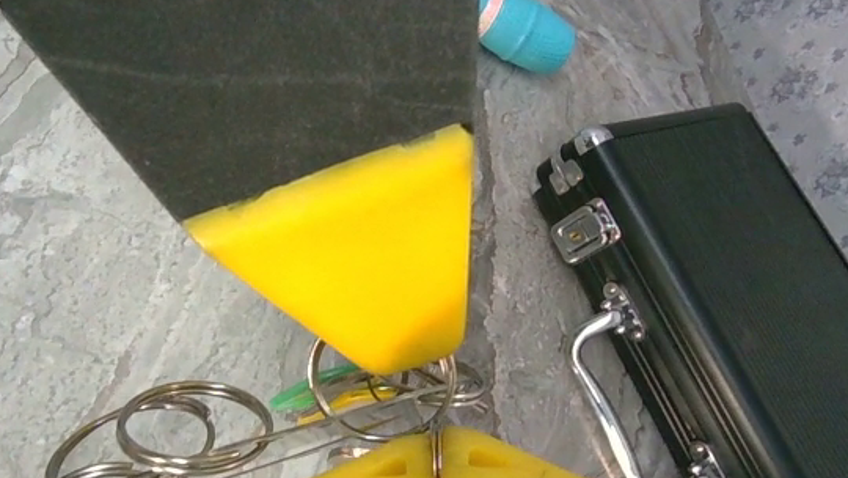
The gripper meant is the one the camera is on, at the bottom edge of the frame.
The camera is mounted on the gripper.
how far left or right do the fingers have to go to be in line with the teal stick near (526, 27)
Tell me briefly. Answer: For the teal stick near (526, 27): 65 millimeters right.
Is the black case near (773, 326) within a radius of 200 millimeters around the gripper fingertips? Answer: no
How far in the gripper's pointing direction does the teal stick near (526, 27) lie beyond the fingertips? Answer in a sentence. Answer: It's 357 millimeters.
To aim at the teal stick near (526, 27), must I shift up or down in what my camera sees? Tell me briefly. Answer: Up.
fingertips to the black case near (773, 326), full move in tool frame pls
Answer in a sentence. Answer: Shift 195 millimeters right, 124 millimeters down and 219 millimeters forward.
